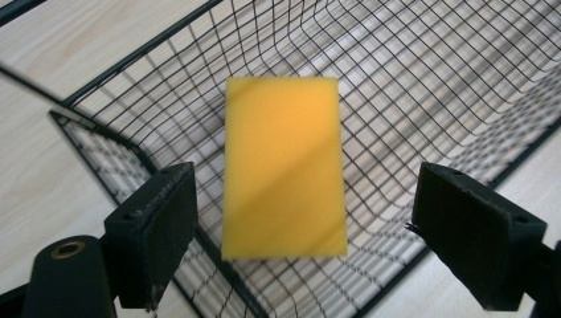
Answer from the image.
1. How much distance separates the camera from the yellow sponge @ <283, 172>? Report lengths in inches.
6.4 inches
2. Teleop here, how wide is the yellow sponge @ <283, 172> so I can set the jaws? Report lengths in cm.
6.6 centimeters
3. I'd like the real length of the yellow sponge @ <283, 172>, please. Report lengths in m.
0.103 meters
